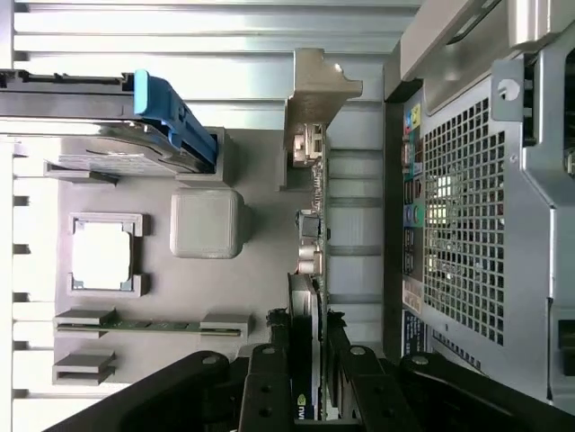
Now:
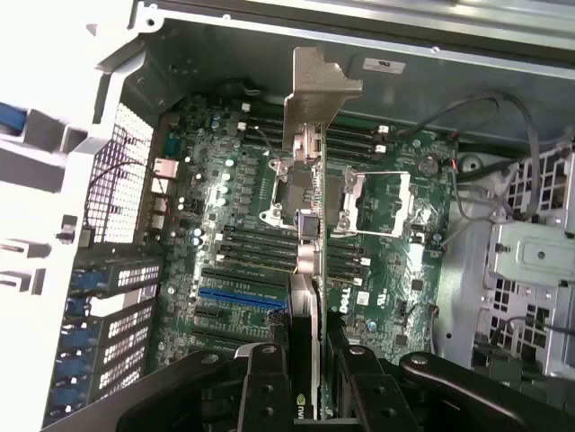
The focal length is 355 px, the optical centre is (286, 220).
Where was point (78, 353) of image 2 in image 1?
out of view
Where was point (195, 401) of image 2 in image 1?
on the gripper
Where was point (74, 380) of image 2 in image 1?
out of view
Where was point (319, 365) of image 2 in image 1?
moved
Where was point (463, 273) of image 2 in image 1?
out of view
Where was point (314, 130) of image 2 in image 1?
moved
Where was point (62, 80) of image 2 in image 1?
[223, 82]
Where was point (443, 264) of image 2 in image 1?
out of view
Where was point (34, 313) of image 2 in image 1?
hidden
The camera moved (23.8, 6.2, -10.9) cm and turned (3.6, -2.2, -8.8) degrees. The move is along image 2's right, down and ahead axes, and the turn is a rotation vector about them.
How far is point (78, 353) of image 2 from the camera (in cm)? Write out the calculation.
In image 1: out of view, so can't triangulate
Estimated depth: about 25.8 cm
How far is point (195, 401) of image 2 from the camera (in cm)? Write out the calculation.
In image 1: it moves with the camera, so can't triangulate
Estimated depth: about 9.3 cm
